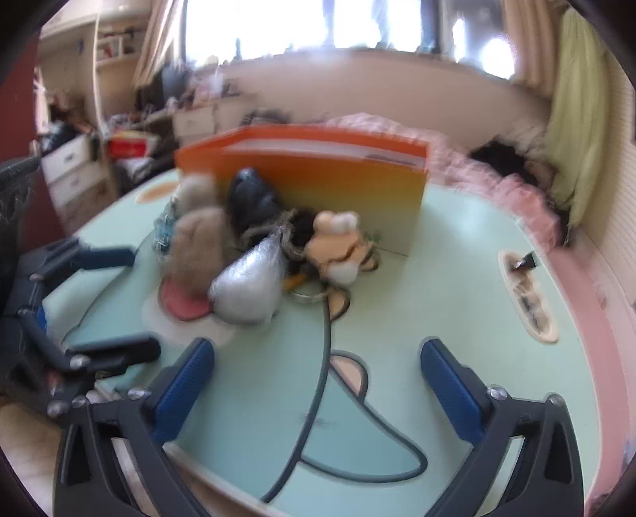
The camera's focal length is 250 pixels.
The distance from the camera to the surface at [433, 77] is 0.994 m.
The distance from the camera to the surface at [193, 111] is 1.160 m.
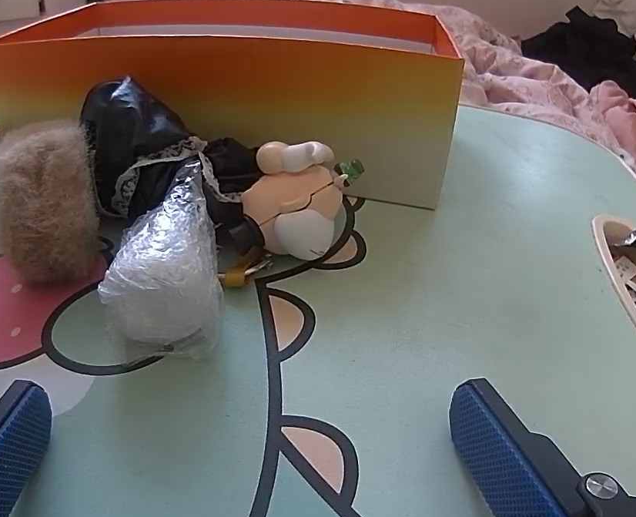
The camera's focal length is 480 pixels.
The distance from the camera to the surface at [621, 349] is 0.151 m.
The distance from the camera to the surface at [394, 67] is 0.174 m.
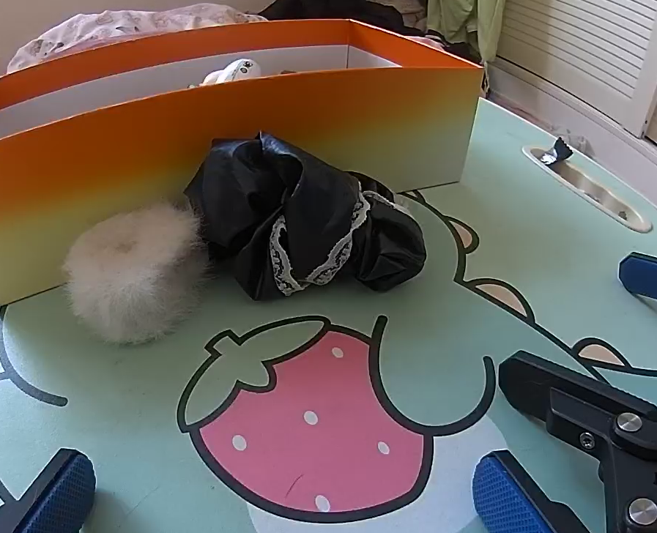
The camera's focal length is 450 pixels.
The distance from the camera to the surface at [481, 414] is 0.133 m.
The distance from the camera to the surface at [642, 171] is 0.841 m.
